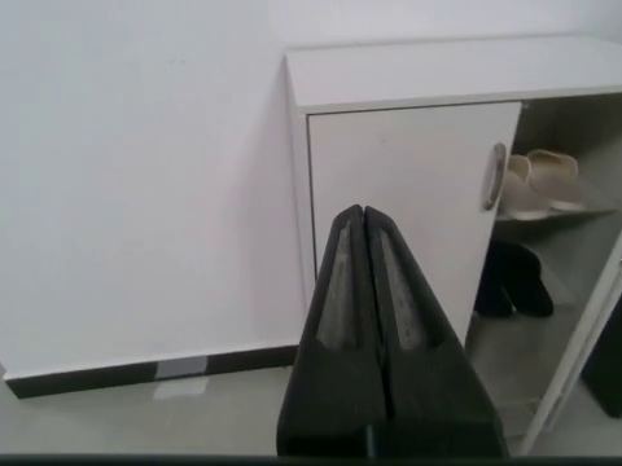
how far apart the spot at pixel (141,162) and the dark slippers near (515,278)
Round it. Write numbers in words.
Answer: Twenty-five inches
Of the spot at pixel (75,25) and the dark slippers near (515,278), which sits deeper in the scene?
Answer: The dark slippers near (515,278)
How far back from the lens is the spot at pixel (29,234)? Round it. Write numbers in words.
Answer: Twenty-nine inches
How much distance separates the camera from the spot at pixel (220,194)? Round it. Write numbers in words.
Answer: Twenty-nine inches
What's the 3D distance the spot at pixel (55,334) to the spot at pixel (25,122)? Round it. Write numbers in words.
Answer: Eighteen inches
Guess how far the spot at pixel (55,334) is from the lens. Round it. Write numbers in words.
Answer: Thirty-four inches
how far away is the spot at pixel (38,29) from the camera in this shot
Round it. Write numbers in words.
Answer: Twenty-two inches
